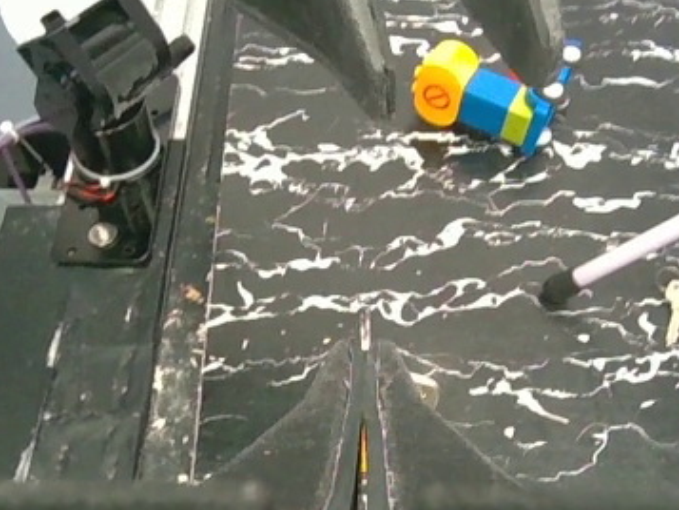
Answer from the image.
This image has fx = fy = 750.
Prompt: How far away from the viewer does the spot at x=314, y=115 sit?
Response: I'd say 0.631 metres.

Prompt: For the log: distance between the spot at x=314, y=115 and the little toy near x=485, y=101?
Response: Estimated: 0.145 metres.

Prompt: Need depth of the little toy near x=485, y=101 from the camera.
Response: 0.579 metres.

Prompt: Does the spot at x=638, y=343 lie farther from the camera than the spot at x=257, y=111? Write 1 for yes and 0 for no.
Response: 0

